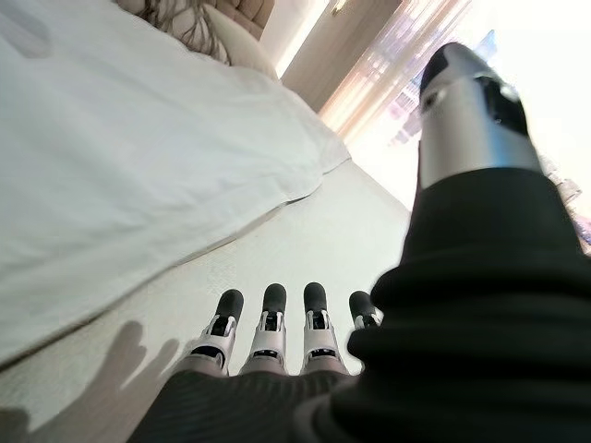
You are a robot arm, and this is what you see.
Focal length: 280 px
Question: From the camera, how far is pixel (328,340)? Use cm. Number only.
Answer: 10.2

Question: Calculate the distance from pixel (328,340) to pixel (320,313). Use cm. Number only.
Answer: 1.7

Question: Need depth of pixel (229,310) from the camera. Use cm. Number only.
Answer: 11.5

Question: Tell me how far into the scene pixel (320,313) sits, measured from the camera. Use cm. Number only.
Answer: 11.9

